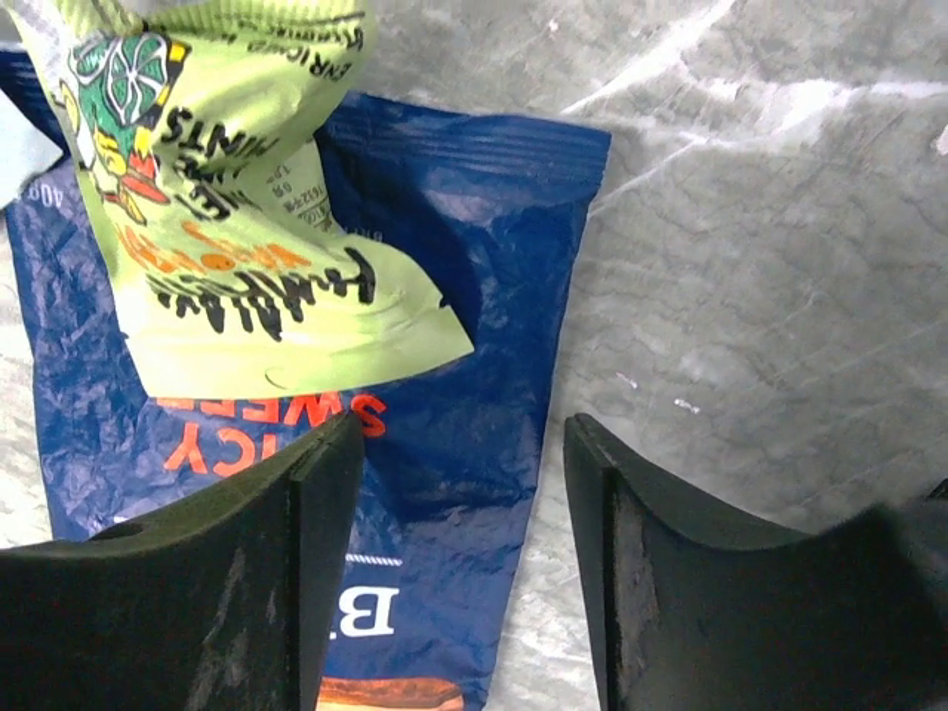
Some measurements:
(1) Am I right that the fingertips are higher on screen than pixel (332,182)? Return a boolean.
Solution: false
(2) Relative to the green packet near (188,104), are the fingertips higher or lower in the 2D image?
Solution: lower
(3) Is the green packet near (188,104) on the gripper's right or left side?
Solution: left
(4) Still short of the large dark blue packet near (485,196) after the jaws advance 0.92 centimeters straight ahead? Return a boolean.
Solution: true
